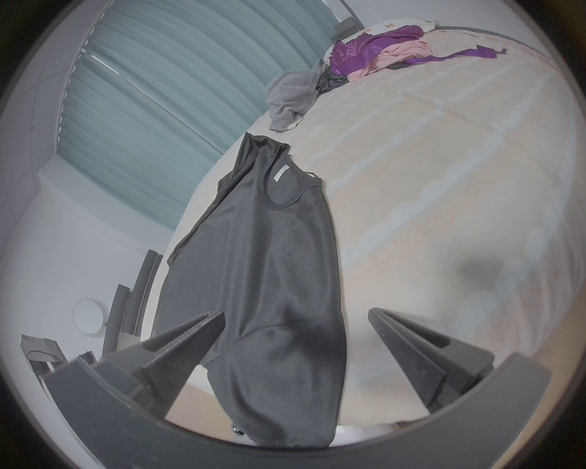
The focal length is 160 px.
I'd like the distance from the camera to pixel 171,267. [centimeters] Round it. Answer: 48 centimeters
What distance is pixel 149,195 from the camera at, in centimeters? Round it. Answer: 168 centimeters
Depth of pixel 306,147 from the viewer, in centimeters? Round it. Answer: 25 centimeters
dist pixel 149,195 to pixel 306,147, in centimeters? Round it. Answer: 249 centimeters
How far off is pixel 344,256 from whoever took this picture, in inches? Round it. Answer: 5 inches
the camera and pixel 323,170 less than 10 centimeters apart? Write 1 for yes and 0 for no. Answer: 0
